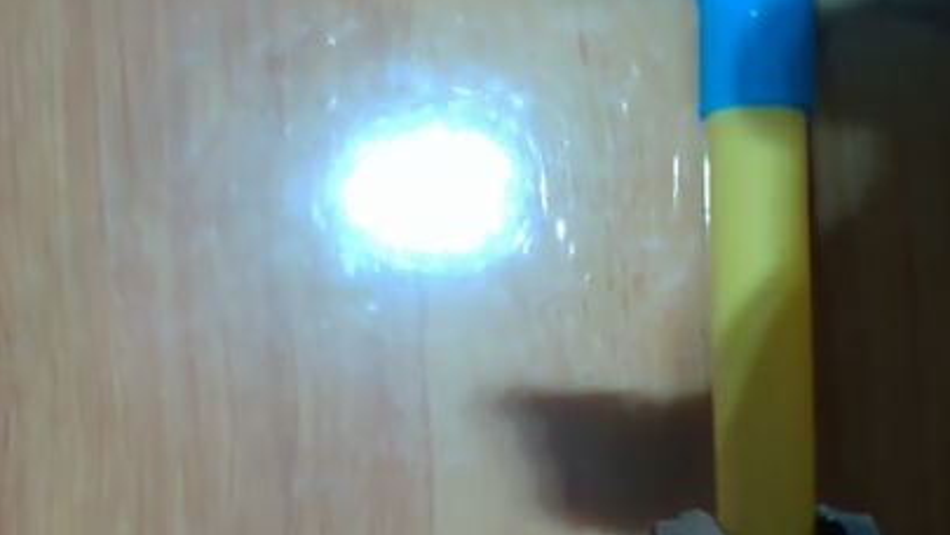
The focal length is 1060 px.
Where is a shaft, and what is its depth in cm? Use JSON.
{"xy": [761, 348], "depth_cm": 18.2}
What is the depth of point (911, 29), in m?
0.236
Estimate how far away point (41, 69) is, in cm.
24.0
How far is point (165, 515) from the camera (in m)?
0.254
